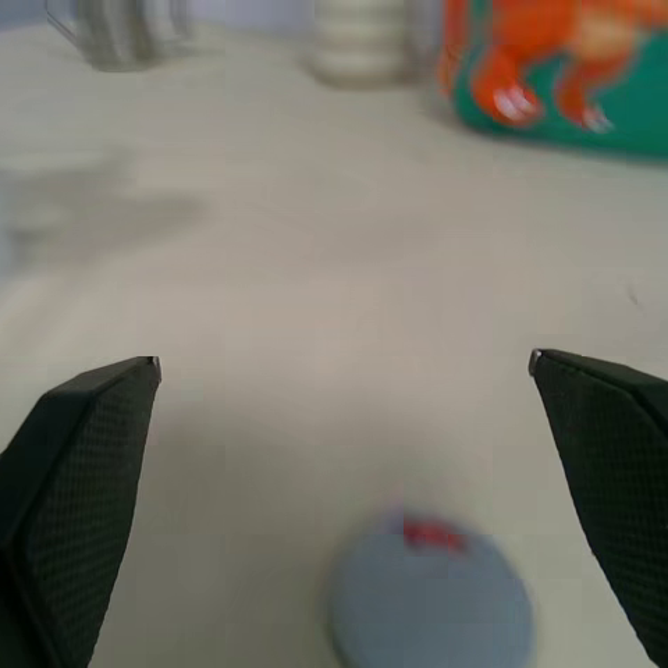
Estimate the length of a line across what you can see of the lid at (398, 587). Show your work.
True size: about 5.1 cm
Edge pixels: (324, 587), (525, 587)
Size in the image = 525 - 324 = 201 px
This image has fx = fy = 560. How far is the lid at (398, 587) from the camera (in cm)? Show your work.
Distance from the camera = focal length * true size / size in the image = 560 * 5.1 / 201 = 14.2 cm
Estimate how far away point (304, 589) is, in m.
0.14
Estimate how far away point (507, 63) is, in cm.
38.7
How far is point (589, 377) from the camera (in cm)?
8.5
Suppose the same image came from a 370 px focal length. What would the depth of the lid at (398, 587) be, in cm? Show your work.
Distance from the camera = focal length * true size / size in the image = 370 * 5.1 / 201 = 9.4 cm
